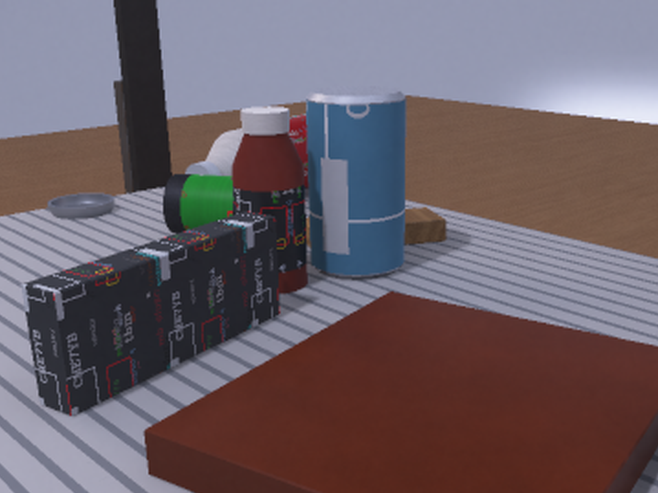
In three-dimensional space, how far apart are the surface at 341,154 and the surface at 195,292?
15.0 centimeters

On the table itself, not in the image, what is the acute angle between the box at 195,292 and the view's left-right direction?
55°

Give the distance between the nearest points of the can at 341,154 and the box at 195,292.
7.0 centimeters

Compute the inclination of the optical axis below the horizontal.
17°

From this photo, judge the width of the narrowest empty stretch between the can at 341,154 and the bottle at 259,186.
1.0 centimeters

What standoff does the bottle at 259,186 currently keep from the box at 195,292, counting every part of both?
2.4 centimeters

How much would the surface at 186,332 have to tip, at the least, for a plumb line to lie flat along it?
0°

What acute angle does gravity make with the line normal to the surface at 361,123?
90°

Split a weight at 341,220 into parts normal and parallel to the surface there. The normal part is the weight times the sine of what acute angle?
0°

